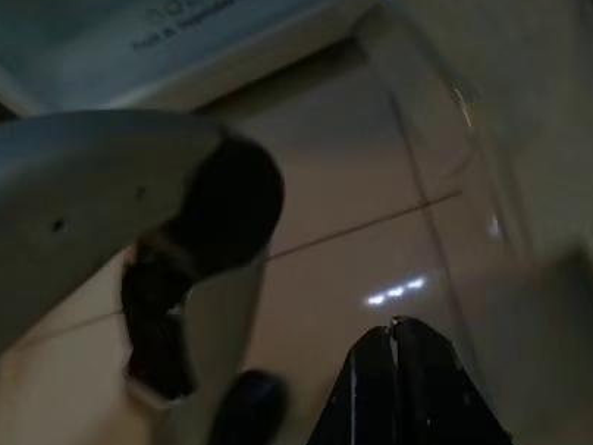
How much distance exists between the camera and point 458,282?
563 mm

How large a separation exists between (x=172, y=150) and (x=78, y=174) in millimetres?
57

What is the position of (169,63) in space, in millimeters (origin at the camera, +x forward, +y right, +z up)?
(745, -154, 194)

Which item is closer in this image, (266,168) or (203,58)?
(266,168)

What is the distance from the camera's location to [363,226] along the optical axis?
0.64 meters

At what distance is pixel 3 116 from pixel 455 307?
1.884 ft

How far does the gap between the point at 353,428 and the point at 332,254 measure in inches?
22.41

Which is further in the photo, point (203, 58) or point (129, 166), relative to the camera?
point (203, 58)

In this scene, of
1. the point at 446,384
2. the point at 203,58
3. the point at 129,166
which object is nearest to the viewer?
the point at 446,384

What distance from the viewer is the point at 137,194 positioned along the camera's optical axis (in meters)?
0.30

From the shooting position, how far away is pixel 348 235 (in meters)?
0.65

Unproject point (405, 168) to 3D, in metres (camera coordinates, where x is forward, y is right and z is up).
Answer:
(0.652, 0.122, 0.060)

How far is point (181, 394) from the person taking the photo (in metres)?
0.42

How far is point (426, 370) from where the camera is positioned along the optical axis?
3.28 inches

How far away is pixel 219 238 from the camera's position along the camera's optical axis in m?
0.38

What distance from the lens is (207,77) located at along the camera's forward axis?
748 millimetres

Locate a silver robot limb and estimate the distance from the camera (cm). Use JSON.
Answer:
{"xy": [68, 229], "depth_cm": 27.1}

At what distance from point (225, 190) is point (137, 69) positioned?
446mm
